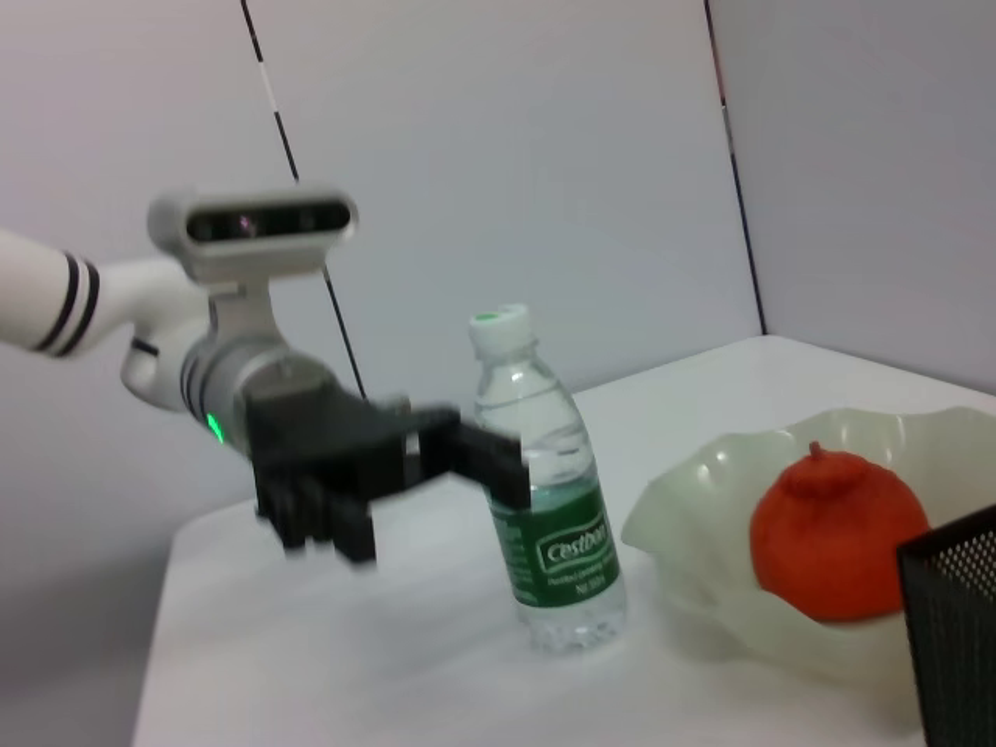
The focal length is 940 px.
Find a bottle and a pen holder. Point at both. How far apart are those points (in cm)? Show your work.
Bottle: at (557, 548), depth ~ 47.0 cm
Pen holder: at (945, 567), depth ~ 30.7 cm
Difference across the image ~ 11.9 cm
Depth difference = 47.0 - 30.7 = 16.3 cm
Distance = sqrt(difference across the image**2 + depth difference**2) = sqrt(11.9**2 + 16.3**2) = 20.2 cm
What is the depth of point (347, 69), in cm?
81.4
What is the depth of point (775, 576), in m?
0.462
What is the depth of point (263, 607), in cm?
63.1
